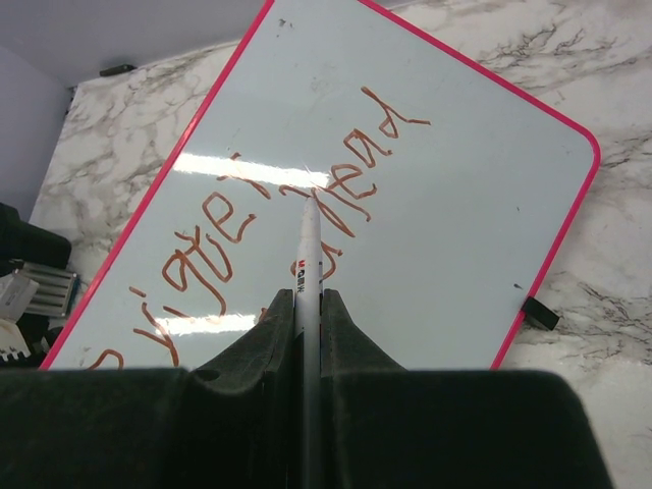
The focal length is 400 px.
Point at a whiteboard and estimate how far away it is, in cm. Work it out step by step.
Pixel: (453, 180)
Endpoints: (168, 160), (500, 359)
Apparent size = √((500 − 168)² + (359 − 160)²) = 387 px
True size ≈ 29.7 cm
Depth = focal length × true size ÷ apparent size = 400 × 29.7 ÷ 387 = 30.7 cm
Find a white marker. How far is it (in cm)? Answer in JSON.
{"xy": [309, 260], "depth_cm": 14.7}
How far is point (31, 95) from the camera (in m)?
0.737
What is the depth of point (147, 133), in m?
0.620
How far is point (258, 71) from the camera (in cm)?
30.9
